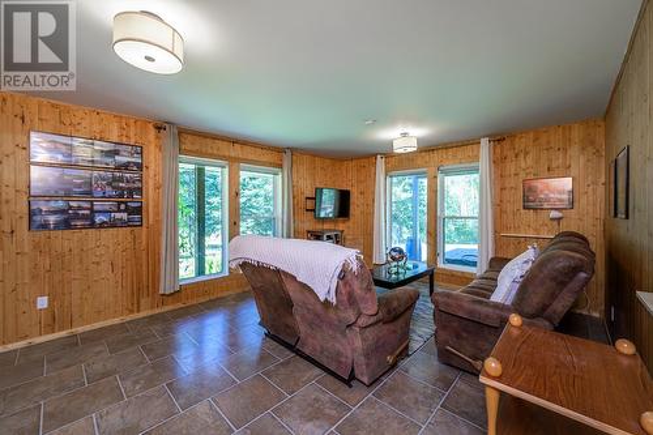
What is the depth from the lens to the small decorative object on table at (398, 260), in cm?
376.2
